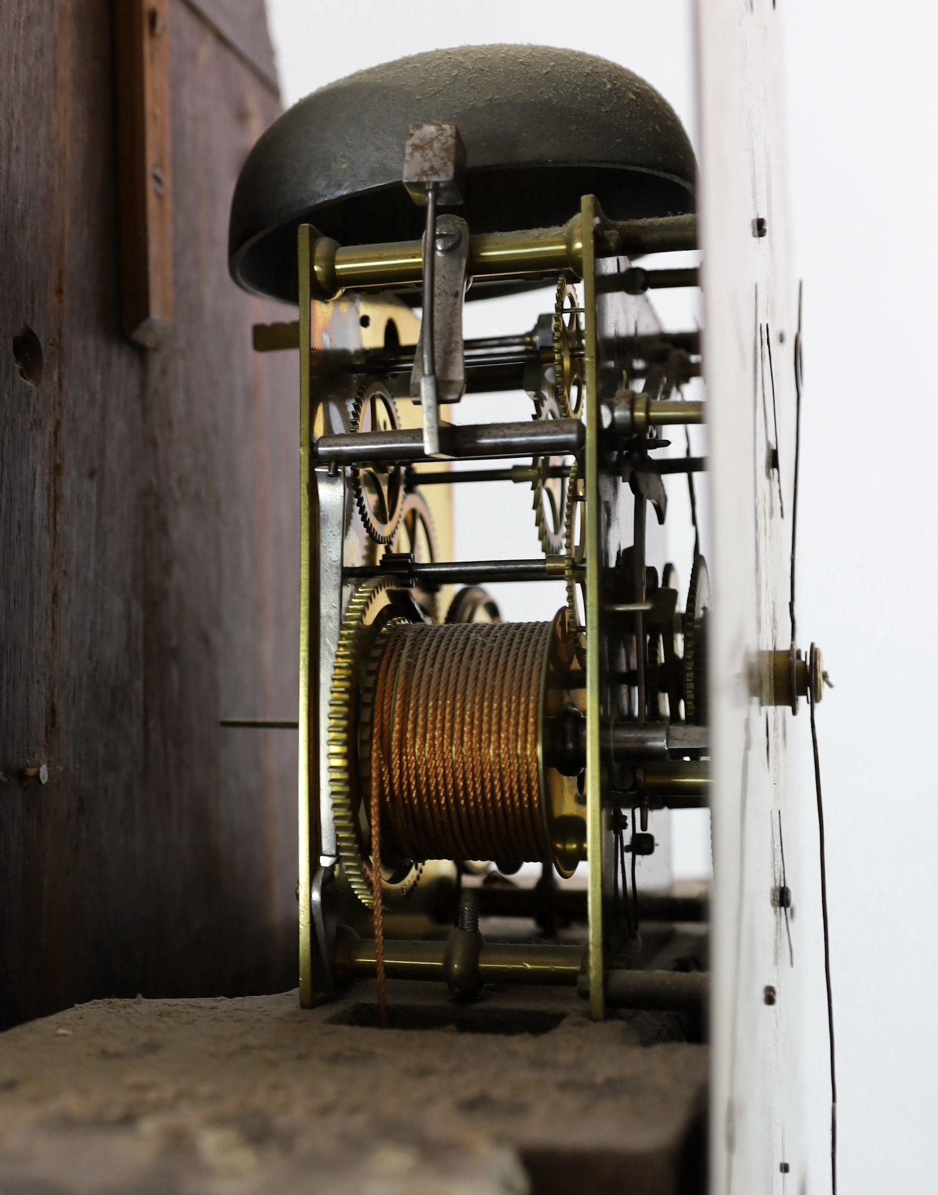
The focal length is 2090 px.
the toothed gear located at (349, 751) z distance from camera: 456 millimetres.
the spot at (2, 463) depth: 494 millimetres.
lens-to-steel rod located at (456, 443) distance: 445 millimetres.
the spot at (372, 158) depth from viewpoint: 482 millimetres.
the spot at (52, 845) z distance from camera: 515 millimetres.
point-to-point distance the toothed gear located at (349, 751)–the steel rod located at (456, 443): 71 millimetres.
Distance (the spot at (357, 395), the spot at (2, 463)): 85 millimetres.
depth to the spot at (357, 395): 492 millimetres.
